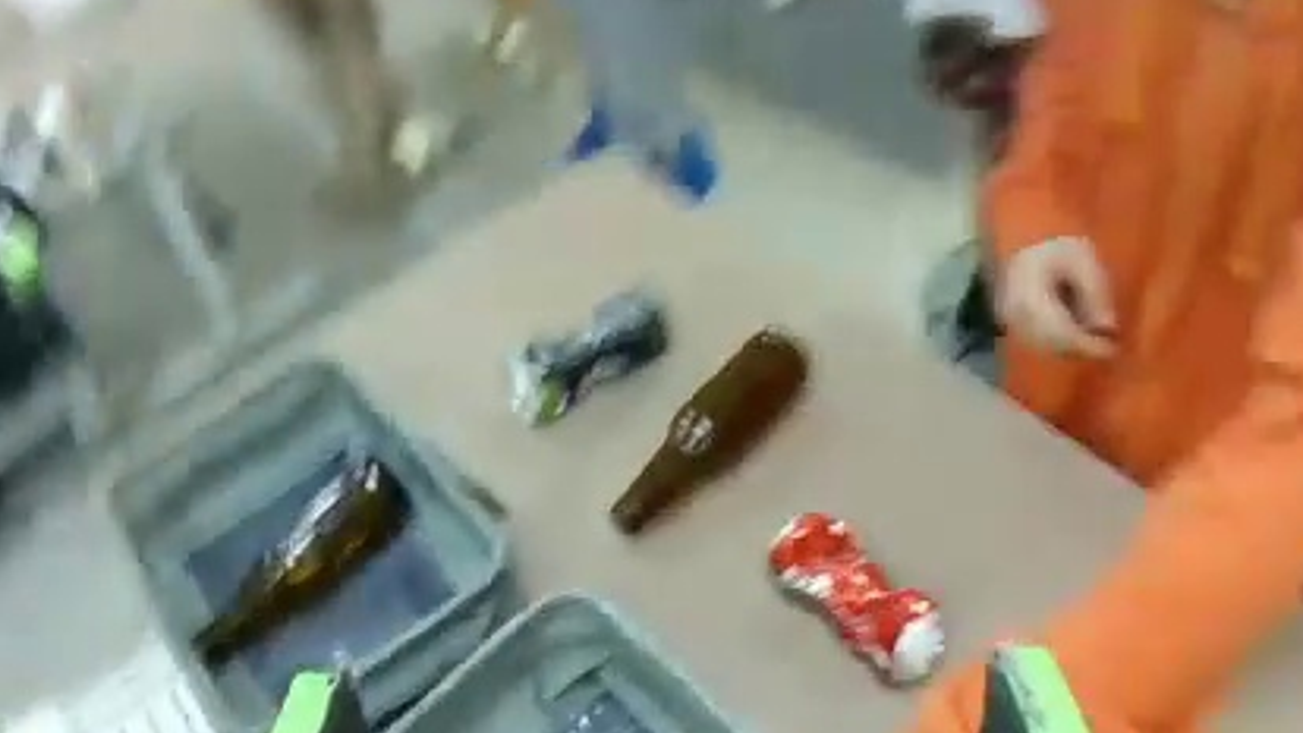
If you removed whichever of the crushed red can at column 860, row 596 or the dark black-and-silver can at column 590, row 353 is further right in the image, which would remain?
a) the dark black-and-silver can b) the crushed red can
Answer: a
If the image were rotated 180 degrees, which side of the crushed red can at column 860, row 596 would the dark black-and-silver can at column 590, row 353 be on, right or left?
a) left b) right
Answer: b
